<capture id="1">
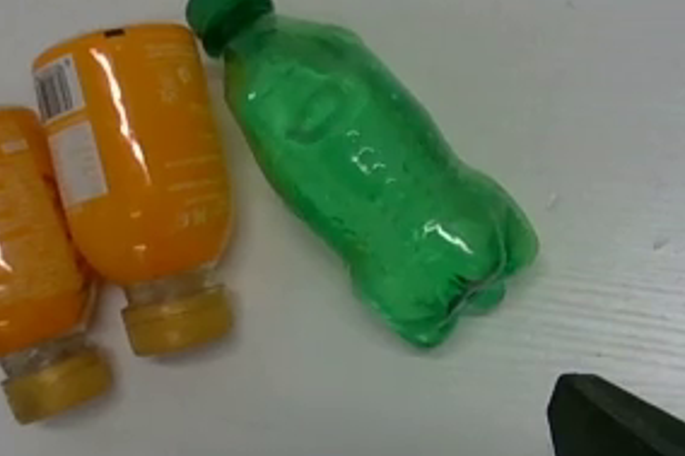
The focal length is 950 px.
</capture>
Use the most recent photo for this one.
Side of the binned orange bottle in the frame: left.
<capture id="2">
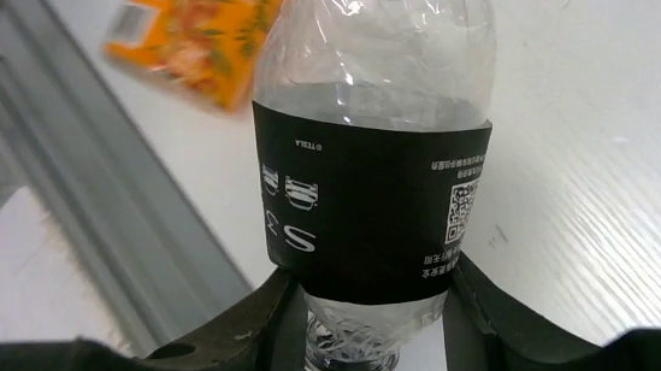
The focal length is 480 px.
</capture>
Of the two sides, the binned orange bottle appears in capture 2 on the left.
